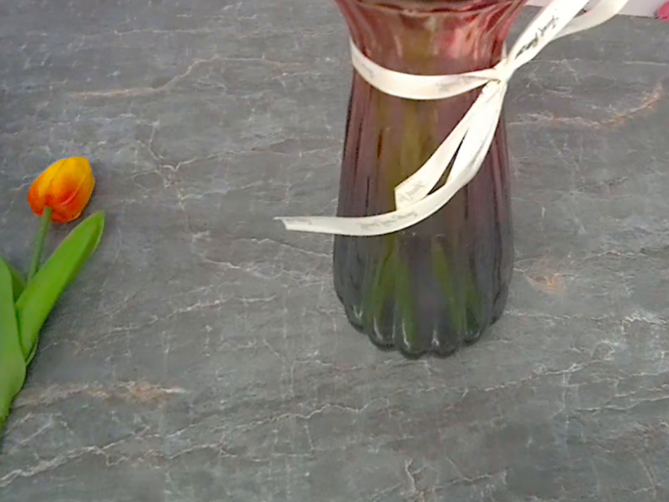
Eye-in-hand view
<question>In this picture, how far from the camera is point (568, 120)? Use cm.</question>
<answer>43.7</answer>
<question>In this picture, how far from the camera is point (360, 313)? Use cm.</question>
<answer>32.3</answer>
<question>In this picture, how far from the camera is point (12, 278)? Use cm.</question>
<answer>38.8</answer>
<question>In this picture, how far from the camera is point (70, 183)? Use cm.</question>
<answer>41.7</answer>
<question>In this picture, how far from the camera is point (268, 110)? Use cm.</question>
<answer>47.7</answer>
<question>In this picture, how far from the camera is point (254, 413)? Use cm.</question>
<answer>32.5</answer>
